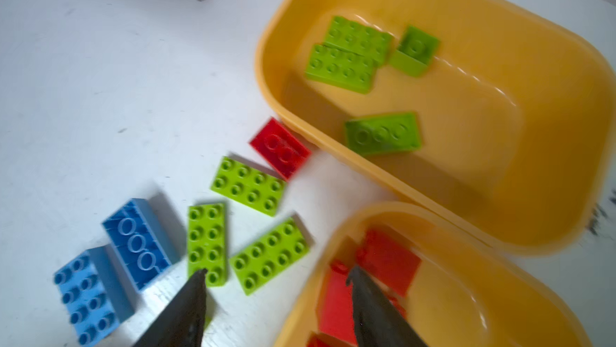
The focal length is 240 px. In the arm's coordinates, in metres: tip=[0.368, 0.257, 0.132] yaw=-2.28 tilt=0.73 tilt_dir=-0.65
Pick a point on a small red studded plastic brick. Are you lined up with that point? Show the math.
Small red studded plastic brick: at (275, 143)
Going straight down, the gripper lands at: (285, 246)
Gap right in the picture ~ -0.007 m
Gap up in the picture ~ 0.082 m
Picture right, in the arm's axes = (cos(yaw), sin(yaw)) = (cos(-2.28), sin(-2.28)) = (-0.651, -0.759)
Picture up, in the arm's axes = (-sin(yaw), cos(yaw)) = (0.759, -0.651)
Move = gap right * picture right + gap up * picture up = -0.007 * (-0.651, -0.759) + 0.082 * (0.759, -0.651) = (0.067, -0.048) m
Goal = tip + move = (0.368, 0.257) + (0.067, -0.048) = (0.435, 0.209) m
Distance to move = sqrt(0.067**2 + (-0.048)**2) = 0.082 m
Lined up (within 0.02 m)? 0.082 >= 0.02, so no
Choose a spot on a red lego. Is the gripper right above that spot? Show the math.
Red lego: at (389, 260)
Going straight down, the gripper lands at: (285, 246)
Gap right in the picture ~ 0.082 m
Gap up in the picture ~ -0.009 m
Picture right, in the arm's axes = (cos(yaw), sin(yaw)) = (cos(-2.28), sin(-2.28)) = (-0.651, -0.759)
Picture up, in the arm's axes = (-sin(yaw), cos(yaw)) = (0.759, -0.651)
Move = gap right * picture right + gap up * picture up = 0.082 * (-0.651, -0.759) + (-0.009) * (0.759, -0.651) = (-0.060, -0.056) m
Goal = tip + move = (0.368, 0.257) + (-0.060, -0.056) = (0.308, 0.201) m
Distance to move = sqrt((-0.060)**2 + (-0.056)**2) = 0.082 m
Lined up (within 0.02 m)? 0.082 >= 0.02, so no
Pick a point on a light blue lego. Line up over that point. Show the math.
Light blue lego: at (96, 301)
Going straight down, the gripper lands at: (285, 246)
Gap right in the picture ~ -0.151 m
Gap up in the picture ~ -0.037 m
Picture right, in the arm's axes = (cos(yaw), sin(yaw)) = (cos(-2.28), sin(-2.28)) = (-0.651, -0.759)
Picture up, in the arm's axes = (-sin(yaw), cos(yaw)) = (0.759, -0.651)
Move = gap right * picture right + gap up * picture up = -0.151 * (-0.651, -0.759) + (-0.037) * (0.759, -0.651) = (0.070, 0.139) m
Goal = tip + move = (0.368, 0.257) + (0.070, 0.139) = (0.438, 0.396) m
Distance to move = sqrt(0.070**2 + 0.139**2) = 0.156 m
Lined up before the move (within 0.02 m)? 0.156 >= 0.02, so no
